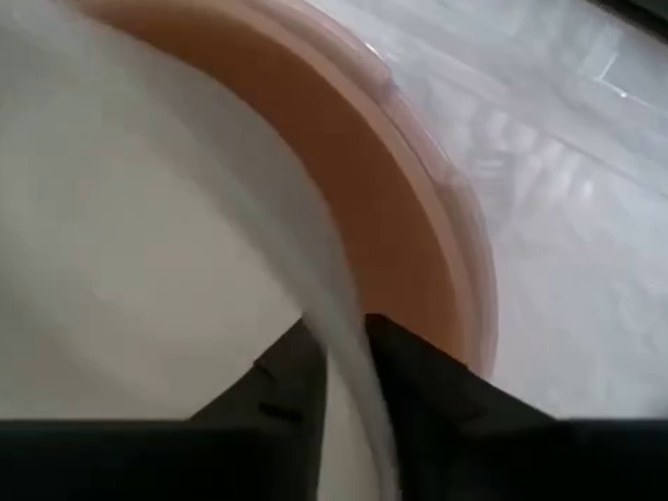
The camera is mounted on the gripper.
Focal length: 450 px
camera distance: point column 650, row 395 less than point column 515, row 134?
No.
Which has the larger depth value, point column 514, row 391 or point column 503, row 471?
It's point column 514, row 391.
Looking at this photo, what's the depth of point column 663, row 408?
Approximately 21.2 cm.
